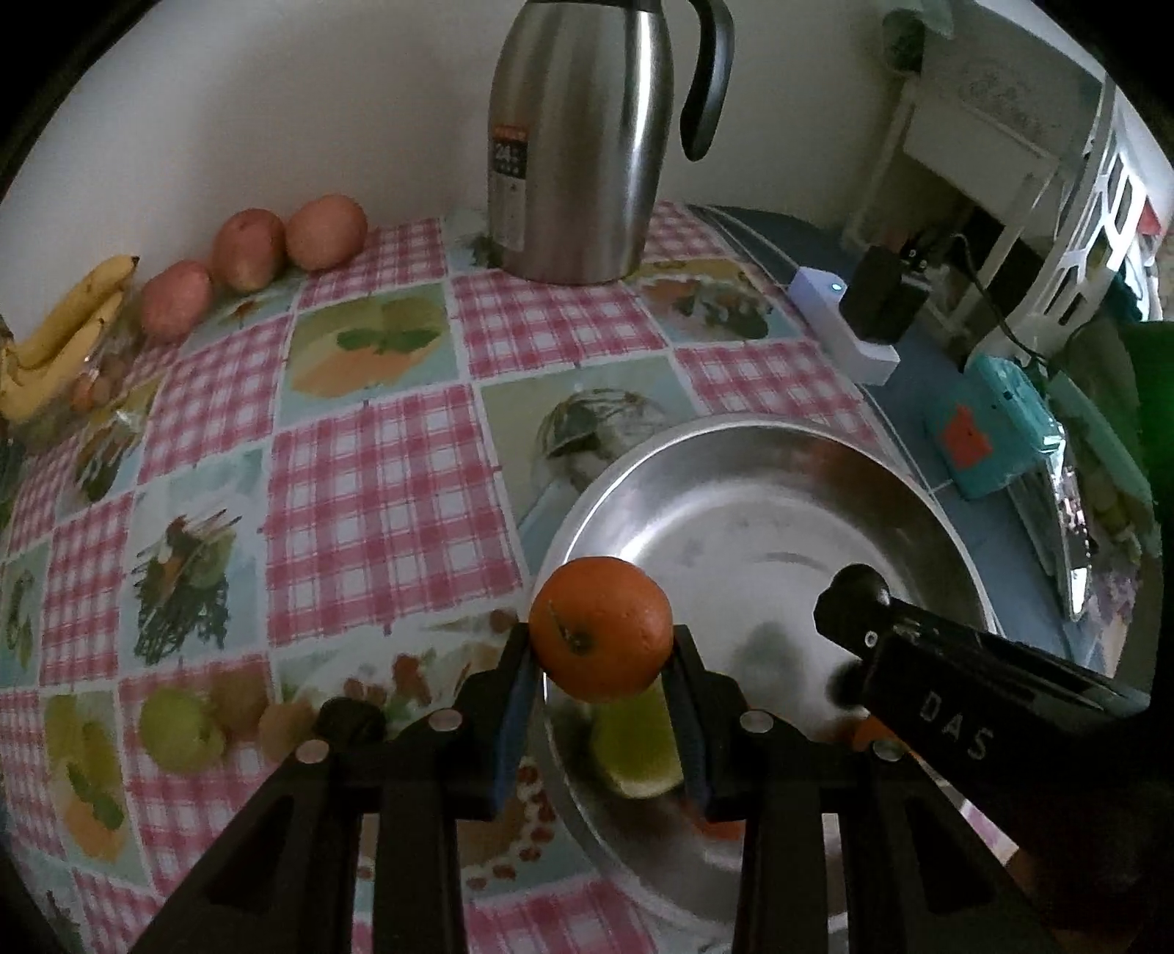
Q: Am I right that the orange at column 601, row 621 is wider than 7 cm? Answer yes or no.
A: No
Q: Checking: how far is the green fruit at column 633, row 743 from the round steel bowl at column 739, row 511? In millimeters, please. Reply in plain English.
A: The estimated distance from the round steel bowl at column 739, row 511 to the green fruit at column 633, row 743 is 124 mm.
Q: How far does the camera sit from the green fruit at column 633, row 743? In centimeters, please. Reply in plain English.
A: The depth of the green fruit at column 633, row 743 is 13.0 cm.
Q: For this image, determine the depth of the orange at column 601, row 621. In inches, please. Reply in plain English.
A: The orange at column 601, row 621 is at a depth of 3.8 in.
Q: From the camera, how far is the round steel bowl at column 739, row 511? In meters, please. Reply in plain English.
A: From the viewpoint of this photo, the round steel bowl at column 739, row 511 is 0.211 m away.
